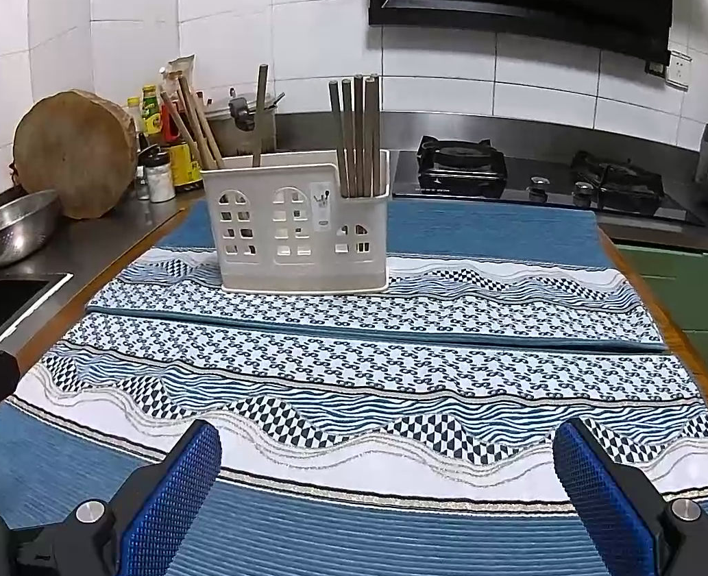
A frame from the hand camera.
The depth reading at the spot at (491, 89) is 109.6 centimetres.
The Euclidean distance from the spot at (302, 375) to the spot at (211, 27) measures 124.0 centimetres.
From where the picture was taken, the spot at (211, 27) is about 110.1 centimetres away.
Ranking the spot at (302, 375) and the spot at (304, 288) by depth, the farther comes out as the spot at (304, 288).
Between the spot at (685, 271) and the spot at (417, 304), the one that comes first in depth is the spot at (417, 304).
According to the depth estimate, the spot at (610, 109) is 104.3 centimetres from the camera.
